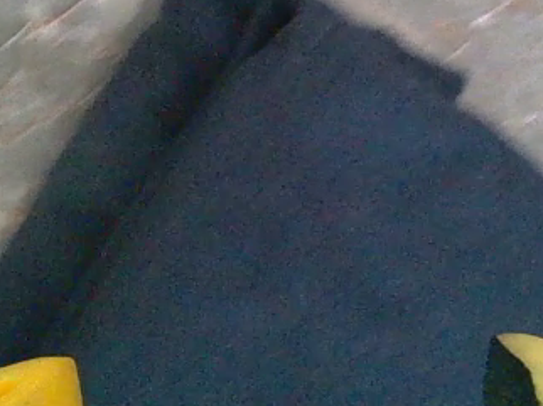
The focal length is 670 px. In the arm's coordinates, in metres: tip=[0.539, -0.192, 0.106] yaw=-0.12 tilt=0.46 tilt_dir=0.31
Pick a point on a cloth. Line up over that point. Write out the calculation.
Cloth: pixel (277, 250)
Going straight down, the gripper lands at: (158, 203)
Gap right in the image ≈ 0.029 m
Gap up in the image ≈ -0.017 m
Image right, in the arm's axes = (cos(yaw), sin(yaw)) = (cos(-0.12), sin(-0.12)) = (0.993, -0.120)
Image up, in the arm's axes = (-sin(yaw), cos(yaw)) = (0.120, 0.993)
Move = gap right × image right + gap up × image up = 0.029 × (0.993, -0.120) + (-0.017) × (0.120, 0.993) = (0.027, -0.020) m
Goal = tip + move = (0.539, -0.192) + (0.027, -0.020) = (0.566, -0.212) m
Distance to move = √(0.027² + (-0.020)²) = 0.034 m
Already lined up (within 0.02 m)? 0.034 ≥ 0.02, so no
